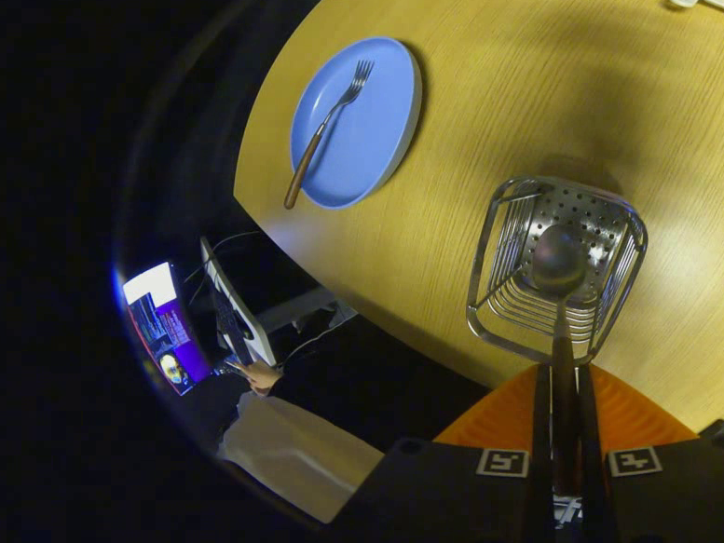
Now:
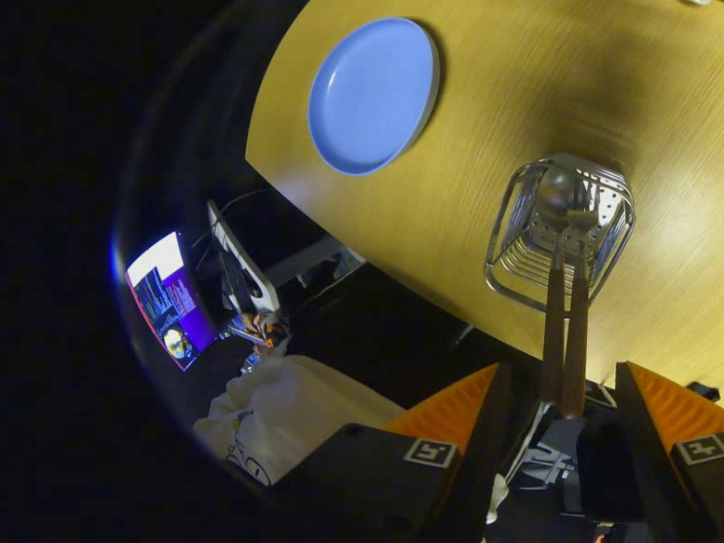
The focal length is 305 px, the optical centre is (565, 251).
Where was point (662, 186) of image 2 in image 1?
[669, 210]
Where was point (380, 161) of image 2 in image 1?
[360, 192]
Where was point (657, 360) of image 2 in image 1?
[677, 403]
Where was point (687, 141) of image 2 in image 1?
[690, 154]
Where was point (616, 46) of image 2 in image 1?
[603, 59]
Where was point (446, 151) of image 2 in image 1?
[429, 182]
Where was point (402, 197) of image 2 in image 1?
[385, 235]
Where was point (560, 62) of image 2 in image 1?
[546, 79]
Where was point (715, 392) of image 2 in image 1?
out of view
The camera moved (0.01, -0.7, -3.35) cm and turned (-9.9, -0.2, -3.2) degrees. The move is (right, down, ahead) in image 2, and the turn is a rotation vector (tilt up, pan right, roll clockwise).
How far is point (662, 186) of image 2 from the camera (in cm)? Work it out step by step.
Same point in image 1: (669, 210)
Lens distortion: too large to triangulate
Depth ≈ 23.5 cm
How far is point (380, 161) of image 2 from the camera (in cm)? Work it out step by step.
Same point in image 1: (360, 192)
Lens distortion: too large to triangulate
Depth ≈ 26.4 cm
